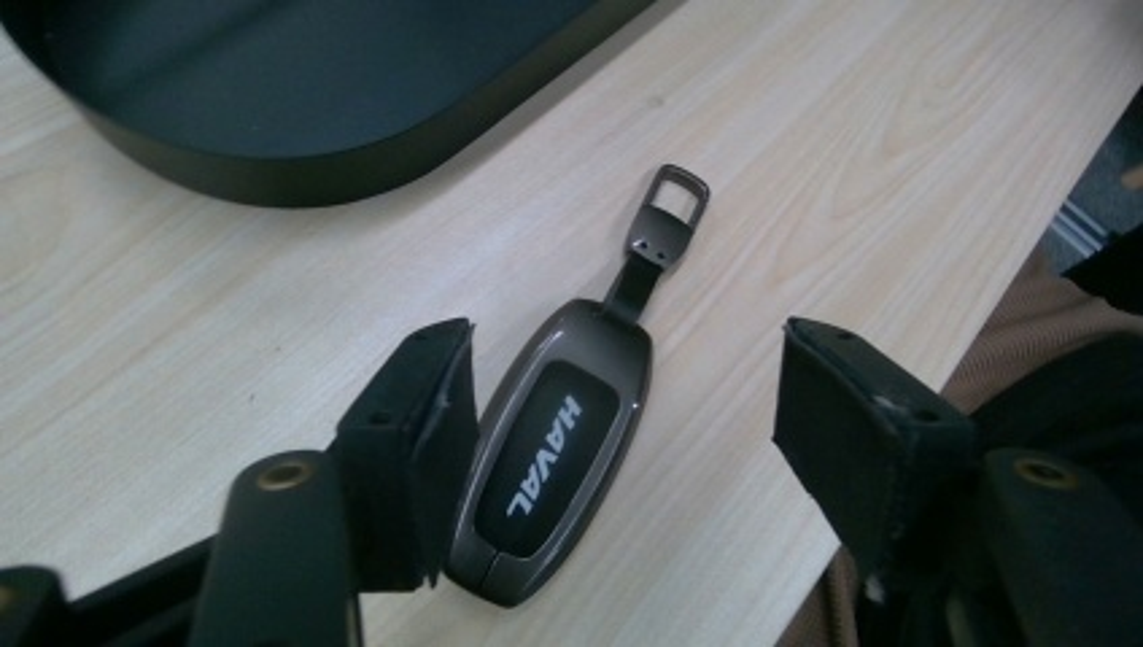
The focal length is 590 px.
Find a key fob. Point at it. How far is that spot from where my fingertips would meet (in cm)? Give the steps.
Where the fingertips would meet: pixel (621, 362), depth: about 11.4 cm
Key fob: pixel (562, 413), depth: about 16.6 cm
Forward = object depth - fingertip depth = 16.6 - 11.4 = 5.2 cm
Right of the fingertips: about -1.2 cm
Down from the fingertips: about 1.8 cm
Distance = sqrt(forward^2 + right^2 + down^2) = sqrt(5.2^2 + (-1.2)^2 + 1.8^2) = 5.6 cm
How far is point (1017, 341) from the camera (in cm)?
29.3
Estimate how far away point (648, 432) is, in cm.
18.6
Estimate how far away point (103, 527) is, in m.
0.151
